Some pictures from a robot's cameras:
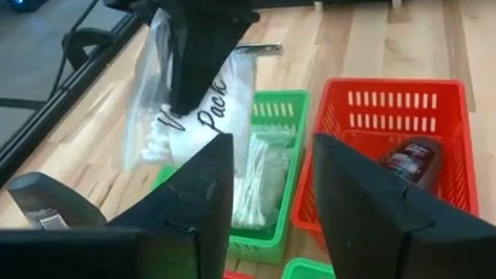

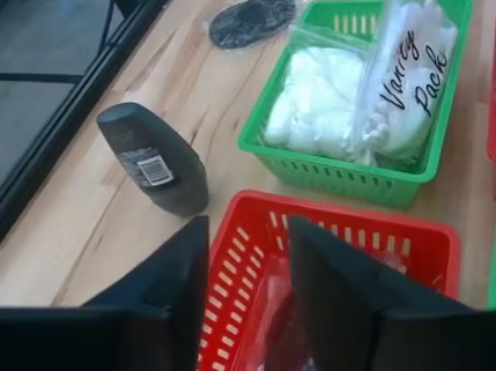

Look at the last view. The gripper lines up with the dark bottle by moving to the left.
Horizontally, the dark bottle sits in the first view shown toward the right.
